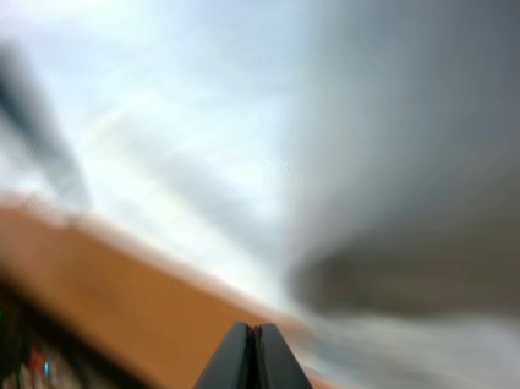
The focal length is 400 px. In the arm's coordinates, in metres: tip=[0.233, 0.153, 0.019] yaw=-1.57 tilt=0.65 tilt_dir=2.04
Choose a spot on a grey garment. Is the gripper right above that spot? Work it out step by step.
Grey garment: pixel (469, 198)
Spot straight below the gripper: (311, 263)
Gap right in the picture ≈ 0.030 m
Gap up in the picture ≈ 0.040 m
Picture right, in the arm's axes = (cos(yaw), sin(yaw)) = (cos(-1.57), sin(-1.57)) = (0.001, -1.000)
Picture up, in the arm's axes = (-sin(yaw), cos(yaw)) = (1.000, 0.001)
Move = gap right × picture right + gap up × picture up = 0.030 × (0.001, -1.000) + 0.040 × (1.000, 0.001) = (0.040, -0.030) m
Target = tip + move = (0.233, 0.153) + (0.040, -0.030) = (0.273, 0.123) m
Length of the move = √(0.040² + (-0.030)²) = 0.050 m
Lined up (within 0.02 m)? 0.050 ≥ 0.02, so no
